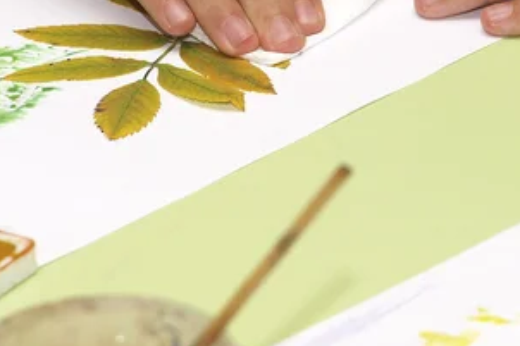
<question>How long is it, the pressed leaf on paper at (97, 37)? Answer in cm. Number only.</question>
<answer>5.7</answer>
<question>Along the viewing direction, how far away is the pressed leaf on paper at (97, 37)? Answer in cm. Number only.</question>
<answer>82.7</answer>
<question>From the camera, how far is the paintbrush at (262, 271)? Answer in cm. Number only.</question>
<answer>58.6</answer>
